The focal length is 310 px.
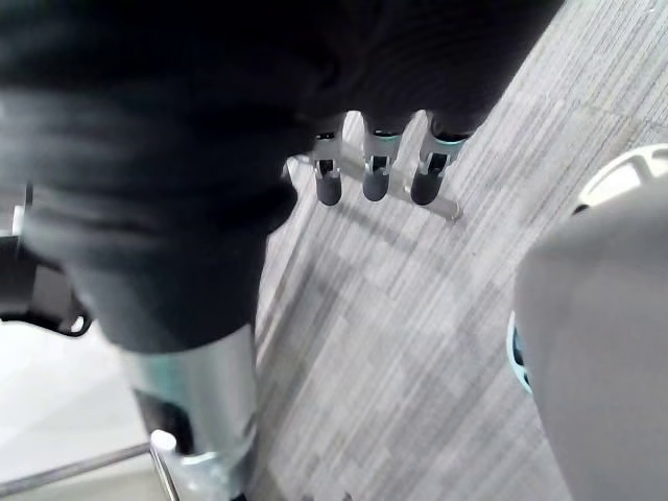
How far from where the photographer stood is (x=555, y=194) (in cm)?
52.7

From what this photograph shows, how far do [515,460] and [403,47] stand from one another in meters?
0.702

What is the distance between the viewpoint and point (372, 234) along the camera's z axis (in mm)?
770

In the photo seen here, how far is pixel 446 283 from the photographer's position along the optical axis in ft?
2.115

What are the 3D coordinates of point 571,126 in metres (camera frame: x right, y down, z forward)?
(0.406, -0.223, 0.517)

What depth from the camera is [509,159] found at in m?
0.575

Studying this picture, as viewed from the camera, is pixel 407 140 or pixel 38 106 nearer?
pixel 38 106

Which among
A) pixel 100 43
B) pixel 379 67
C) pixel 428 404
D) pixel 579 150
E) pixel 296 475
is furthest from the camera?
pixel 296 475

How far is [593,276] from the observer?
0.519 ft

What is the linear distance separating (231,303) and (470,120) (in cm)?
8.7

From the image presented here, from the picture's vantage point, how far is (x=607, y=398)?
0.137 meters

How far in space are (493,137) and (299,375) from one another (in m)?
0.764

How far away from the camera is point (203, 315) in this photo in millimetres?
64

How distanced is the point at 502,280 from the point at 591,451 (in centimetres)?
47.8

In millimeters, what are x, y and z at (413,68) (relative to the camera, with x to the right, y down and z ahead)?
(18, -40, 65)

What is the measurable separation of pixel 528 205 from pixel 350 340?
48.9 centimetres

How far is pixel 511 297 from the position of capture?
56.5cm

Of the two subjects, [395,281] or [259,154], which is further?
[395,281]

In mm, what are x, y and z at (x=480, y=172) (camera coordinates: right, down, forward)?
(300, -172, 608)

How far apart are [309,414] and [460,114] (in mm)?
936

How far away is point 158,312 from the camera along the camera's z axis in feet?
0.201

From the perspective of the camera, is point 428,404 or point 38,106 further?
point 428,404

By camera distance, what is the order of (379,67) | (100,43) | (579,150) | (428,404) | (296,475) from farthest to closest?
1. (296,475)
2. (428,404)
3. (579,150)
4. (379,67)
5. (100,43)
